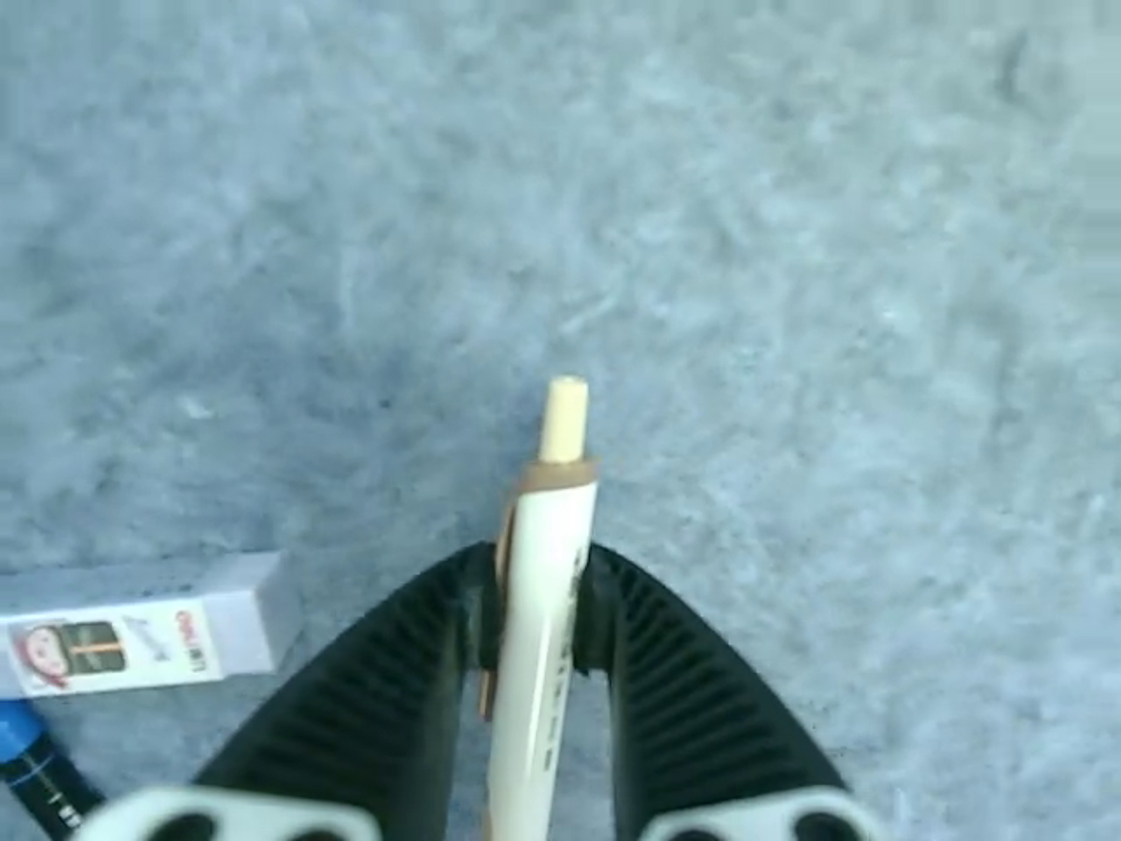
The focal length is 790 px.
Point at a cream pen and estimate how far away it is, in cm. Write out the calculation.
Location: (556, 445)
Edge pixels: (505, 605), (574, 614)
Size in the image = √((574 - 505)² + (614 - 605)²) = 70 px
Physical size ≈ 1.1 cm
Depth = focal length × physical size / size in the image = 790 × 1.1 / 70 = 12.4 cm
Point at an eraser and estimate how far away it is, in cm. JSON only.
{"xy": [142, 638], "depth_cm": 12.7}
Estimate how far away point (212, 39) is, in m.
0.108
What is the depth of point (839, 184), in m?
0.113
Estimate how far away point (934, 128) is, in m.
0.110
